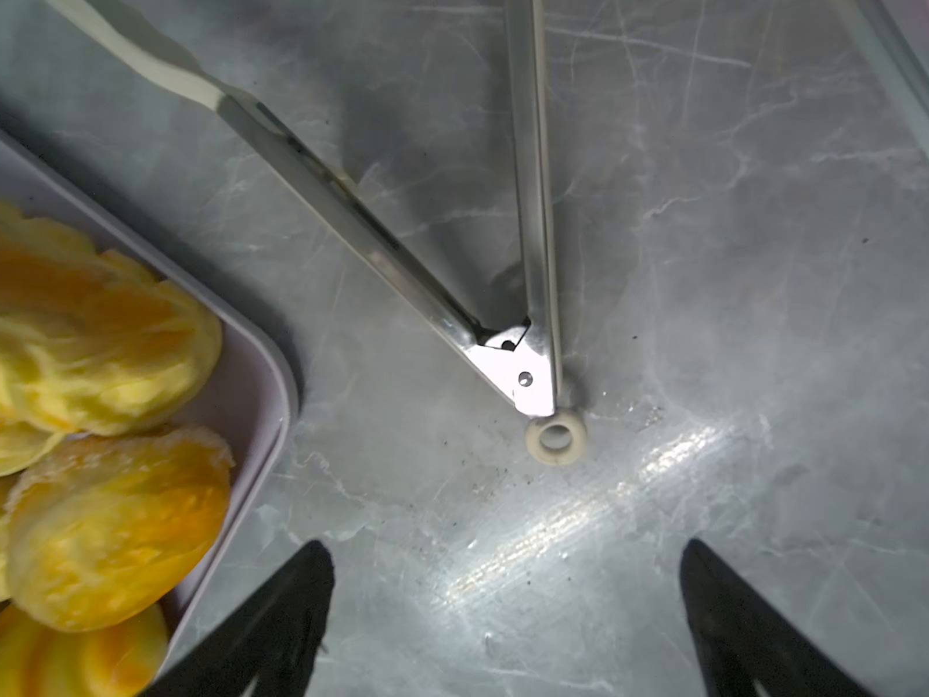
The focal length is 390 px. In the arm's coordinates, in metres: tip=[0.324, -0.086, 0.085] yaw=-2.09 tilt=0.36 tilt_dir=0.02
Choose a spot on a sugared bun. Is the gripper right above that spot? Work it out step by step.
Sugared bun: pixel (117, 506)
Spot straight below the gripper: (526, 452)
Offset right in the image ≈ -0.120 m
Offset up in the image ≈ -0.002 m
Image right, in the arm's axes = (cos(yaw), sin(yaw)) = (cos(-2.09), sin(-2.09)) = (-0.496, -0.868)
Image up, in the arm's axes = (-sin(yaw), cos(yaw)) = (0.868, -0.496)
Move = offset right · image right + offset up · image up = -0.120 · (-0.496, -0.868) + (-0.002) · (0.868, -0.496) = (0.058, 0.105) m
Target = tip + move = (0.324, -0.086) + (0.058, 0.105) = (0.382, 0.019) m
Distance to move = √(0.058² + 0.105²) = 0.120 m
Lined up (within 0.02 m)? 0.120 ≥ 0.02, so no
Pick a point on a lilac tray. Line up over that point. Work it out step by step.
Lilac tray: pixel (229, 398)
Spot straight below the gripper: (526, 452)
Offset right in the image ≈ -0.138 m
Offset up in the image ≈ 0.011 m
Image right, in the arm's axes = (cos(yaw), sin(yaw)) = (cos(-2.09), sin(-2.09)) = (-0.496, -0.868)
Image up, in the arm's axes = (-sin(yaw), cos(yaw)) = (0.868, -0.496)
Move = offset right · image right + offset up · image up = -0.138 · (-0.496, -0.868) + 0.011 · (0.868, -0.496) = (0.078, 0.114) m
Target = tip + move = (0.324, -0.086) + (0.078, 0.114) = (0.402, 0.028) m
Distance to move = √(0.078² + 0.114²) = 0.138 m
Lined up already (within 0.02 m)? 0.138 ≥ 0.02, so no
